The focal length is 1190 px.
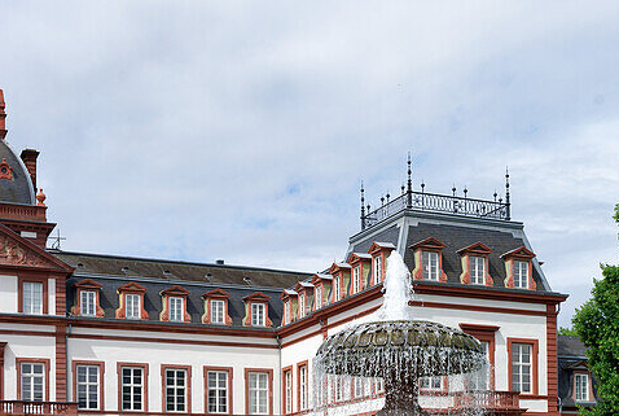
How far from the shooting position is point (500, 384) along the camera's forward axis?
44.3m

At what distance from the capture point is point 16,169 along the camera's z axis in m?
60.3

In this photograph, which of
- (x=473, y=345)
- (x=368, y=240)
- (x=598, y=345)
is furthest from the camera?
(x=368, y=240)

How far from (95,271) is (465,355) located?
42810mm

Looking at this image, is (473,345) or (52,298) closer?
(473,345)

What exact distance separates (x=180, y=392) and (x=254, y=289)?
6.46 meters

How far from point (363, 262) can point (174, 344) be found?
13.5m

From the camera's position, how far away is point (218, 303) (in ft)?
186

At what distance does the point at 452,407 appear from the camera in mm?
42991

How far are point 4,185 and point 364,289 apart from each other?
2226 cm

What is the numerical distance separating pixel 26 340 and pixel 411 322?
1531 inches

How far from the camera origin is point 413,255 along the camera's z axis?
44.0 m

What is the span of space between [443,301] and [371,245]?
5.08 metres

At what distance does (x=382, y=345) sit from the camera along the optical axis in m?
15.3

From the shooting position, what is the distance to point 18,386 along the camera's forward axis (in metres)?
51.4

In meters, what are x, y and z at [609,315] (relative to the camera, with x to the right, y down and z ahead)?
(10.37, 3.71, 40.37)

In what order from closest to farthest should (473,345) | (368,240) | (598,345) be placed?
(473,345) < (598,345) < (368,240)

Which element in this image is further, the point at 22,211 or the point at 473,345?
the point at 22,211

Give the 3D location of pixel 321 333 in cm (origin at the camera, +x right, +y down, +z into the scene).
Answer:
(52, 527, 4987)

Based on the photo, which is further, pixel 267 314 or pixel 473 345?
pixel 267 314

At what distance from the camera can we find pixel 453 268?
44873 mm

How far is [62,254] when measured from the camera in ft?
191

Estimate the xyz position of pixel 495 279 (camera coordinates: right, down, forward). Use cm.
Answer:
(719, 275, 4565)
